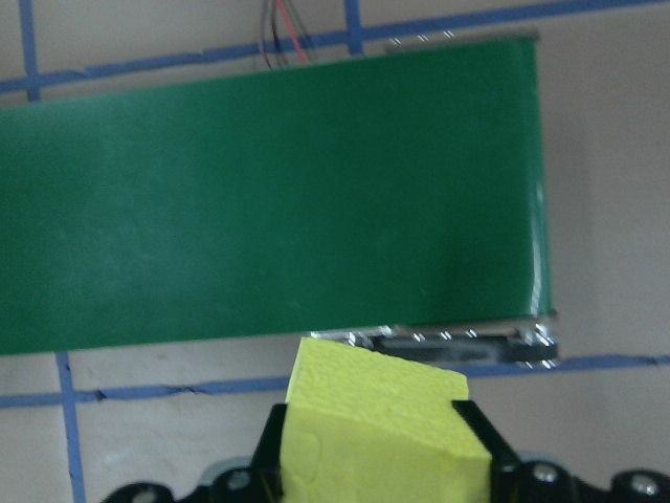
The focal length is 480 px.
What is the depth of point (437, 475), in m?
0.13
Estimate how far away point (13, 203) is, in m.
0.28
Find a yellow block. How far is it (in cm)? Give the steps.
Pixel: (375, 432)
Opposite edges: (285, 420), (463, 420)
Size in pixels = 463 - 285 = 178 px
Physical size ~ 5.1 cm
Depth = focal length * physical size / size in pixels = 480 * 5.1 / 178 = 13.8 cm
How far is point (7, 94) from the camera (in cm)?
36.3
